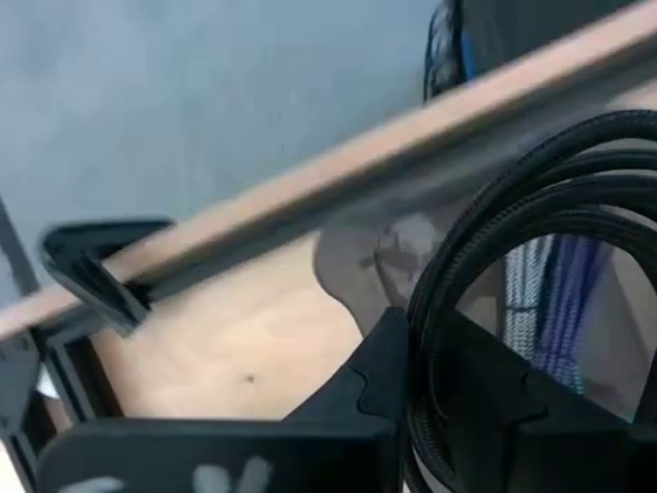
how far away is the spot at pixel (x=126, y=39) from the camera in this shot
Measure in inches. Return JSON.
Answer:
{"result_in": 43.4}
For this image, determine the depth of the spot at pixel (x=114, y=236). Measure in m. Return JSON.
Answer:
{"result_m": 0.297}
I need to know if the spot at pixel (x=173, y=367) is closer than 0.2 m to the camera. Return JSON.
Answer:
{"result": false}
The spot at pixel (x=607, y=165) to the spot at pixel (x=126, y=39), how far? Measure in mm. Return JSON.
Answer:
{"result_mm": 1239}
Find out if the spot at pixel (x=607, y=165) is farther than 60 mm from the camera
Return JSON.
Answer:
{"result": true}
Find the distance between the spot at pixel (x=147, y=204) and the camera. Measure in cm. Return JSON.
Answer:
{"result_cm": 112.6}
